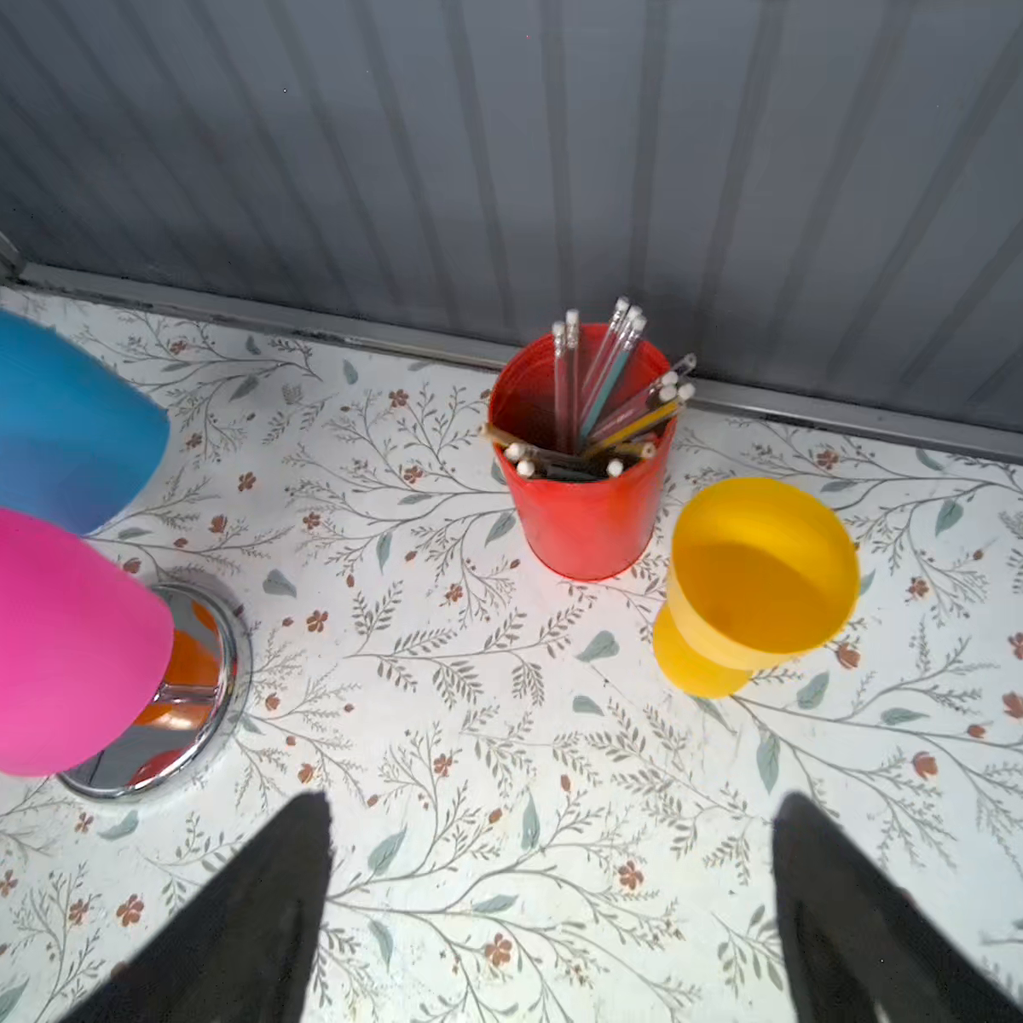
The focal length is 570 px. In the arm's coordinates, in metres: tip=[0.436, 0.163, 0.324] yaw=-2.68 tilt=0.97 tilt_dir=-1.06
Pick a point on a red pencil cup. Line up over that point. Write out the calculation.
Red pencil cup: at (590, 523)
Spot straight below the gripper: (582, 829)
Error right in the picture ≈ 0.011 m
Error up in the picture ≈ 0.151 m
Picture right, in the arm's axes = (cos(yaw), sin(yaw)) = (cos(-2.68), sin(-2.68)) = (-0.895, -0.445)
Picture up, in the arm's axes = (-sin(yaw), cos(yaw)) = (0.445, -0.895)
Move = error right × picture right + error up × picture up = 0.011 × (-0.895, -0.445) + 0.151 × (0.445, -0.895) = (0.057, -0.140) m
Goal = tip + move = (0.436, 0.163) + (0.057, -0.140) = (0.493, 0.023) m
Distance to move = √(0.057² + (-0.140)²) = 0.151 m
Already lined up (within 0.02 m)? 0.151 ≥ 0.02, so no
